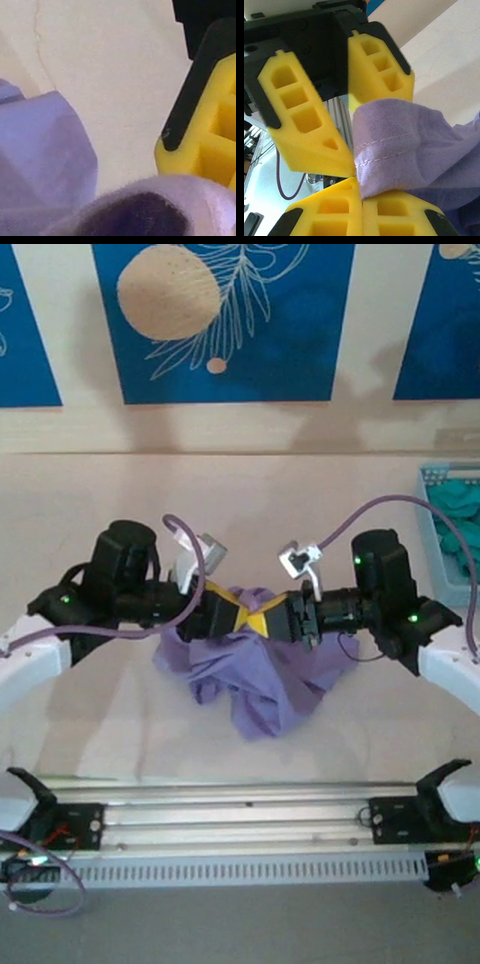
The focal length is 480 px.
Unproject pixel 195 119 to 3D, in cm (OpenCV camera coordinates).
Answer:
(1.8, 0.0, 11.4)

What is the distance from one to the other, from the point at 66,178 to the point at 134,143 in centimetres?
10.6

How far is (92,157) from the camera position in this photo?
36.3 centimetres

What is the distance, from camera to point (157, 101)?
0.476m

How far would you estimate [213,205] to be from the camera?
8.9 cm

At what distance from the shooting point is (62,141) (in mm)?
354

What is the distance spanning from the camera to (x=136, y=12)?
531mm

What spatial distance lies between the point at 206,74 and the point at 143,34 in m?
0.407

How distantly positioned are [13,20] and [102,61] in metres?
0.091

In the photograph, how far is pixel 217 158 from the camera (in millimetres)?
110

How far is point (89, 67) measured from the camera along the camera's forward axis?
45.4 cm

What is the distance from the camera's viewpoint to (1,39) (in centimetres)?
41.9

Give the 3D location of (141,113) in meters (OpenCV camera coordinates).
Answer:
(0.023, -0.004, 0.458)

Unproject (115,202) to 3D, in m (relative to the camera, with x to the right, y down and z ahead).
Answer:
(0.000, 0.014, 0.082)

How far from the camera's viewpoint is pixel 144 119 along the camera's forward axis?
1.494 feet
